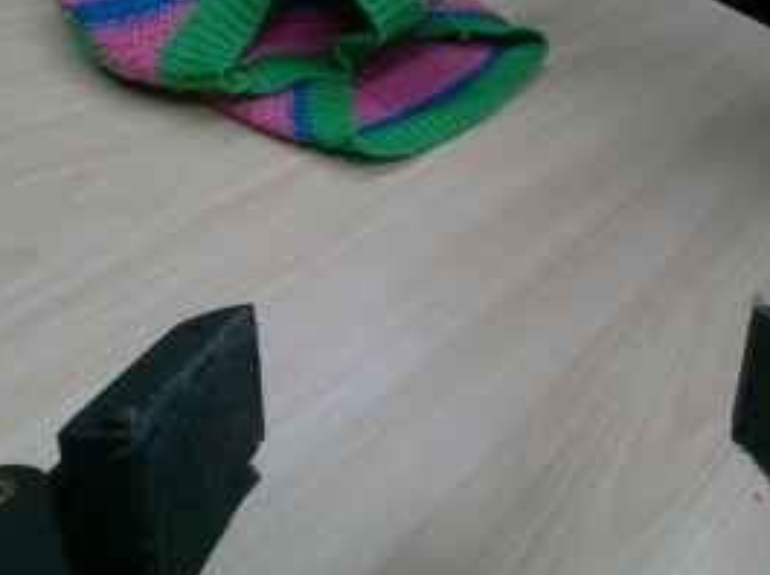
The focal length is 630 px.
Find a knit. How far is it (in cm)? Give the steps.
Position in the image: (338, 47)
Edges: (85, 55), (544, 55)
Apparent size = 544 - 85 = 459 px
Real size ≈ 20.0 cm
Distance from the camera = focal length * real size / apparent size = 630 * 20.0 / 459 = 27.5 cm
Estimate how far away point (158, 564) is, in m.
0.067
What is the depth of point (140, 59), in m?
0.221
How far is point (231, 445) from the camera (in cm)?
8.4
